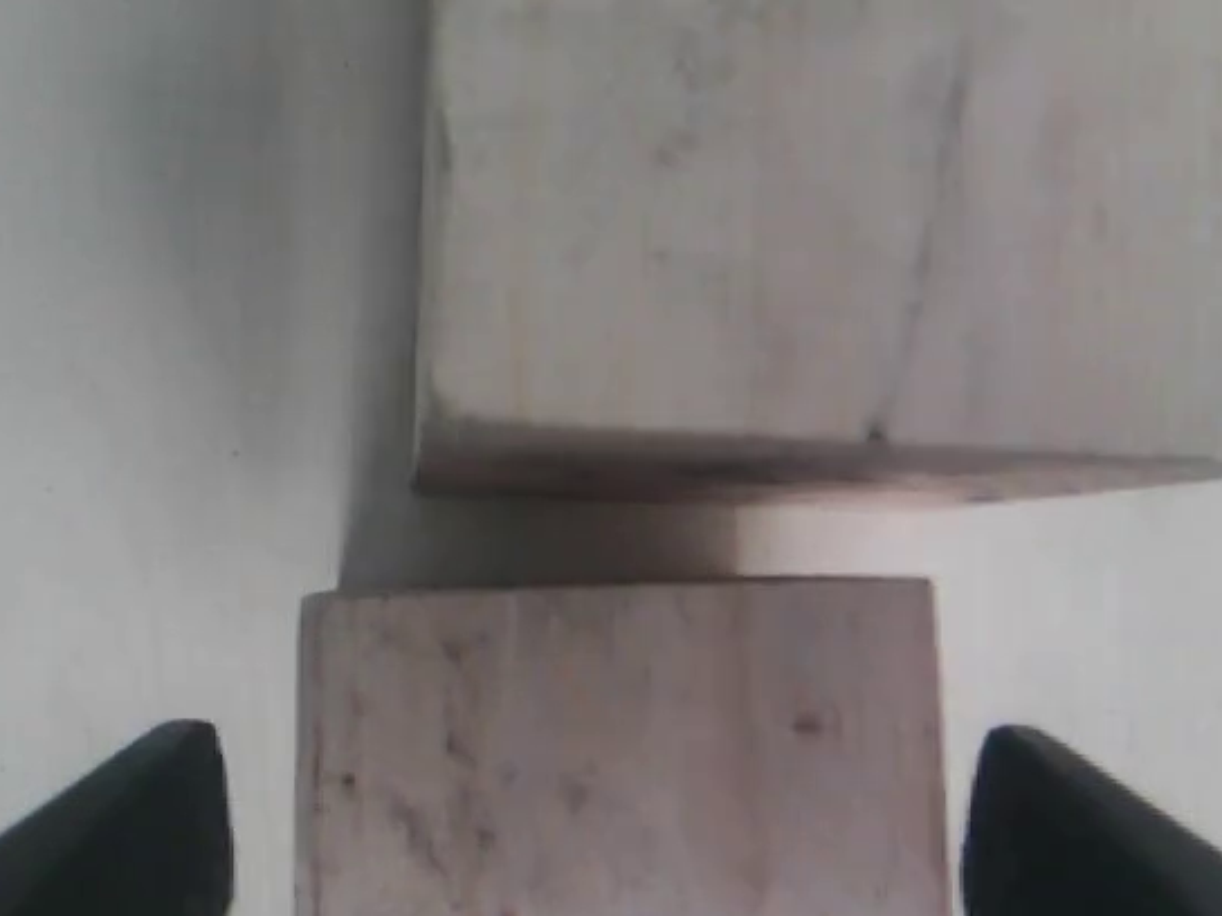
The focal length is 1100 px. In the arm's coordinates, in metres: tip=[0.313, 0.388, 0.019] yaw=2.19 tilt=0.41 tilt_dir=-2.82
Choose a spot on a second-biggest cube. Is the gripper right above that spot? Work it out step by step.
Second-biggest cube: at (614, 831)
Spot straight below the gripper: (591, 789)
Error right in the picture ≈ -0.002 m
Error up in the picture ≈ 0.003 m
Picture right, in the arm's axes = (cos(yaw), sin(yaw)) = (cos(2.19), sin(2.19)) = (-0.580, 0.814)
Picture up, in the arm's axes = (-sin(yaw), cos(yaw)) = (-0.814, -0.580)
Move = error right × picture right + error up × picture up = -0.002 × (-0.580, 0.814) + 0.003 × (-0.814, -0.580) = (-0.001, -0.003) m
New position = tip + move = (0.313, 0.388) + (-0.001, -0.003) = (0.312, 0.385) m
Distance to move = √((-0.001)² + (-0.003)²) = 0.003 m
Lined up (within 0.02 m)? 0.003 < 0.02, so yes
